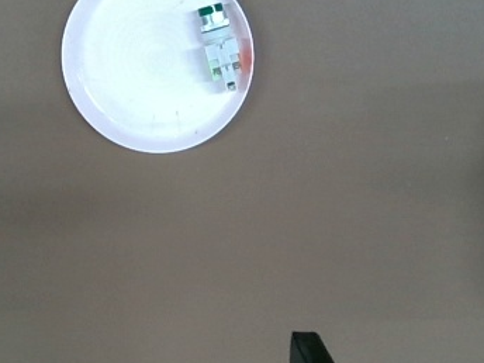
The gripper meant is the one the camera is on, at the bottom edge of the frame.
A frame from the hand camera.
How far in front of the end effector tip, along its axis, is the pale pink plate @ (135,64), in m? Still 0.384 metres.
